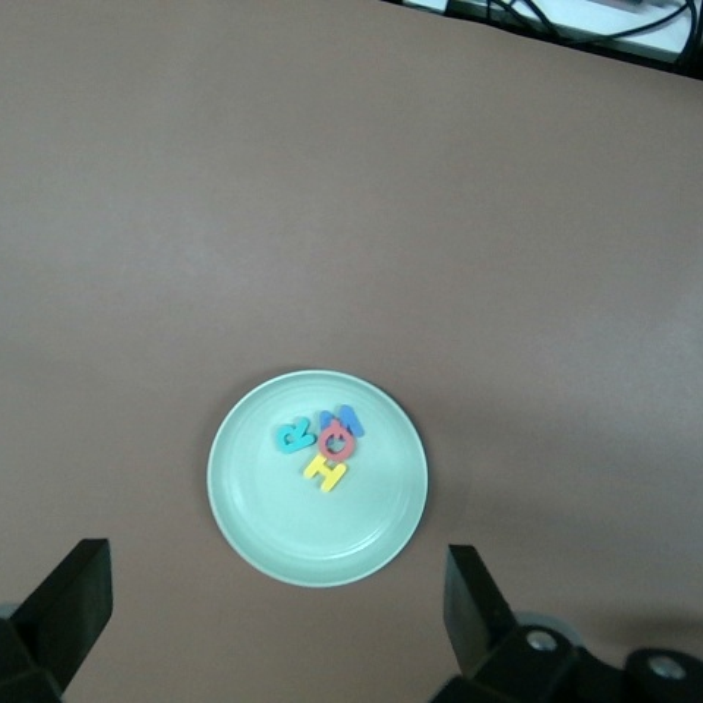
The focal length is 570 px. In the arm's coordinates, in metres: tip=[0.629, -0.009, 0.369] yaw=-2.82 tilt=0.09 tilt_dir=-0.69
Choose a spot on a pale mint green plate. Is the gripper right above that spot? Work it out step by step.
Pale mint green plate: at (305, 535)
Spot straight below the gripper: (324, 419)
Error right in the image ~ -0.021 m
Error up in the image ~ -0.110 m
Image right, in the arm's axes = (cos(yaw), sin(yaw)) = (cos(-2.82), sin(-2.82)) = (-0.949, -0.316)
Image up, in the arm's axes = (-sin(yaw), cos(yaw)) = (0.316, -0.949)
Move = error right * image right + error up * image up = -0.021 * (-0.949, -0.316) + (-0.110) * (0.316, -0.949) = (-0.015, 0.111) m
Target = tip + move = (0.629, -0.009) + (-0.015, 0.111) = (0.614, 0.102) m
Distance to move = sqrt((-0.015)**2 + 0.111**2) = 0.112 m
Lined up (within 0.02 m)? 0.112 >= 0.02, so no
